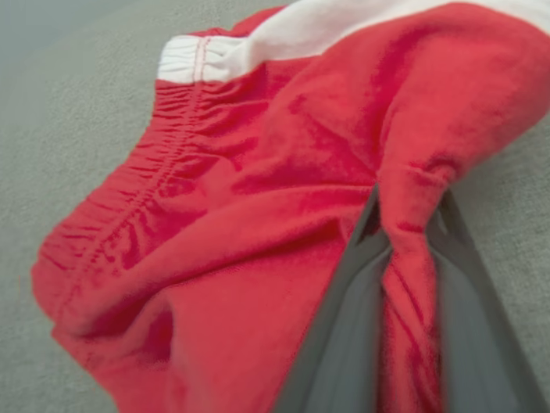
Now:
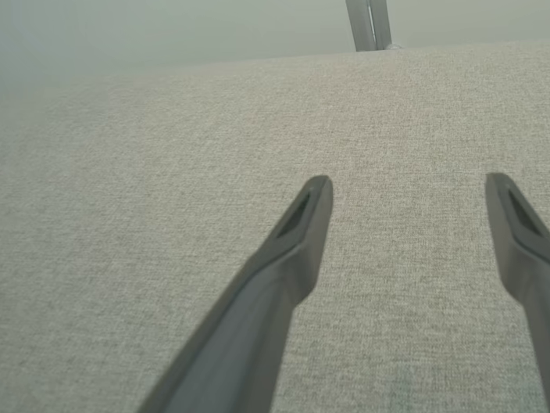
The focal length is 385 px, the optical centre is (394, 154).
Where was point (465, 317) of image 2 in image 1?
hidden
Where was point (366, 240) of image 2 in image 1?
hidden
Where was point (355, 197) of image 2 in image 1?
hidden
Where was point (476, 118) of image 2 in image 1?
out of view
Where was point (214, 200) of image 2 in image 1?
[71, 137]
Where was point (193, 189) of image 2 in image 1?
[51, 137]
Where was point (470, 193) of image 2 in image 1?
hidden
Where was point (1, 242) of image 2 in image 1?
out of view
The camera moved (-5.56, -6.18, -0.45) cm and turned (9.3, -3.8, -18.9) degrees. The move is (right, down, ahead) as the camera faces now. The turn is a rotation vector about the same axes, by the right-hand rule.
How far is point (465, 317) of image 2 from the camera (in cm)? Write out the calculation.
Same point in image 1: hidden, so can't triangulate
Depth ≈ 17.1 cm
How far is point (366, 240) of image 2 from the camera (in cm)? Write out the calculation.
Same point in image 1: hidden, so can't triangulate
Depth ≈ 20.7 cm
